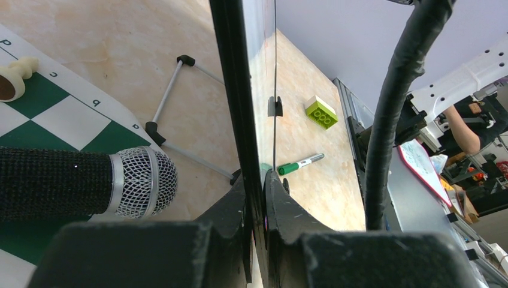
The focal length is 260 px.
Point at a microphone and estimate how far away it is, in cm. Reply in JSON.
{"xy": [57, 183], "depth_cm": 14.1}
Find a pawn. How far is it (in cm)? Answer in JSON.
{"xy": [20, 70], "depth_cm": 18.1}
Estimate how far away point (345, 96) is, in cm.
81.2
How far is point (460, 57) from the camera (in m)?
0.767
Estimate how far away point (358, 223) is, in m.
0.437
